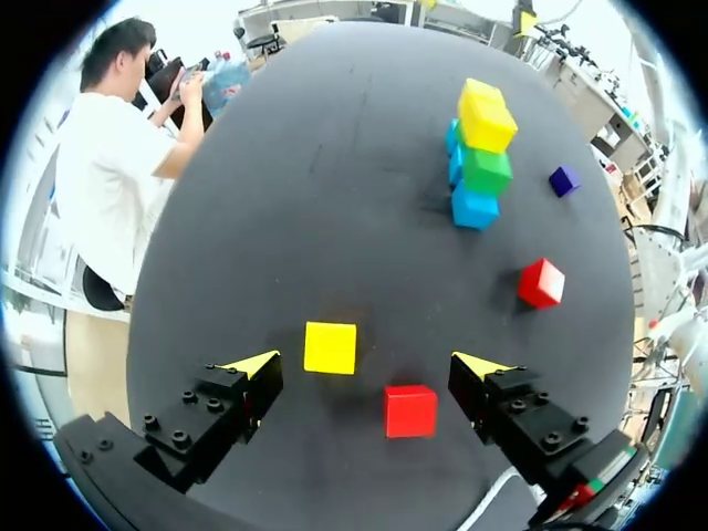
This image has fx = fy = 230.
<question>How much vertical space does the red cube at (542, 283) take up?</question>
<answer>It stands 30 millimeters high.</answer>
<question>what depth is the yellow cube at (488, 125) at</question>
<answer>Maybe 120 millimeters.</answer>
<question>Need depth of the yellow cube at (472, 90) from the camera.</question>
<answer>I'd estimate 127 millimeters.</answer>
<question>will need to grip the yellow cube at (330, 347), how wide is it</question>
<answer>My estimate is 30 millimeters.</answer>
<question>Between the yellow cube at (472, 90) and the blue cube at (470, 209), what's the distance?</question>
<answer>The distance is about 101 millimeters.</answer>
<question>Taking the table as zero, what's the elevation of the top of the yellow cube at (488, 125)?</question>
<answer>It reaches 89 millimeters.</answer>
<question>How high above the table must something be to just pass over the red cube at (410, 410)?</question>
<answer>It reaches 30 millimeters.</answer>
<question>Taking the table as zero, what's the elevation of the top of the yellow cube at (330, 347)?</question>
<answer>Its top is 30 millimeters up.</answer>
